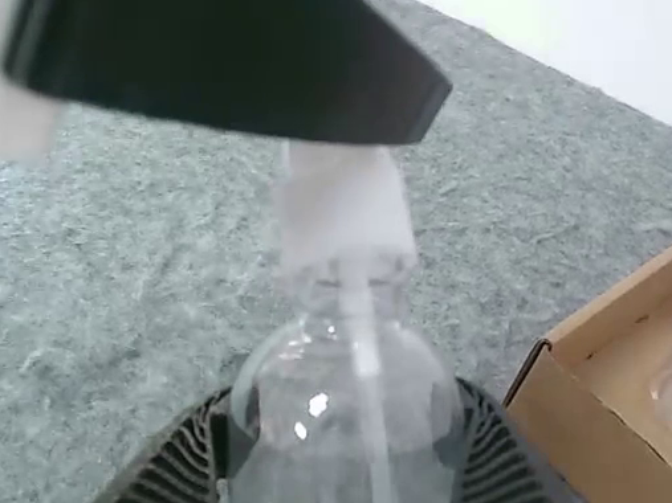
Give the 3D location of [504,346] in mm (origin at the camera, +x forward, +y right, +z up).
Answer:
(260, 75, -42)

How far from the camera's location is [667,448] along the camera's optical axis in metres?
0.237

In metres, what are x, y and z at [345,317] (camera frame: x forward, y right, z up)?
(0.116, 0.002, -0.013)

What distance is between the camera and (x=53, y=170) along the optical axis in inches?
11.98

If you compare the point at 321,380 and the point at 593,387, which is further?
the point at 593,387

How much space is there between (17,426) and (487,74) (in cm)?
34.8

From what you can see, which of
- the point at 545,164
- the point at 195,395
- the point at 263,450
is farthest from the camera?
the point at 545,164

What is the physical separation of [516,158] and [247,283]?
0.187 meters

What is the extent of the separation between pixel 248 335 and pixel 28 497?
9.3 cm

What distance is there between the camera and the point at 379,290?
0.377ft

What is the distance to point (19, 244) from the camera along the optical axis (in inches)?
10.74

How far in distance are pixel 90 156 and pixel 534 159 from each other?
0.813 feet

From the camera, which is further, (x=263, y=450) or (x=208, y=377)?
(x=208, y=377)

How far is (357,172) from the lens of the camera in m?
0.108

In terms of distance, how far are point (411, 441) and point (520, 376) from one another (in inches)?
4.71

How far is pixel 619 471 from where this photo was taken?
0.647 feet

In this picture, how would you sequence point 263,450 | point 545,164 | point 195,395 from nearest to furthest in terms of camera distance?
1. point 263,450
2. point 195,395
3. point 545,164

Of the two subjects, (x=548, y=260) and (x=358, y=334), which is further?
(x=548, y=260)

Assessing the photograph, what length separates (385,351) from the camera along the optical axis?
0.382 feet

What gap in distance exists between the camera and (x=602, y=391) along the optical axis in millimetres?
255

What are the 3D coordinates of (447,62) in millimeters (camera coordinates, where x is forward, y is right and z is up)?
(420, 78, 132)

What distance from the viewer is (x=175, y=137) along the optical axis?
32.7 centimetres

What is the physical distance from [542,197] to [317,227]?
10.05 inches
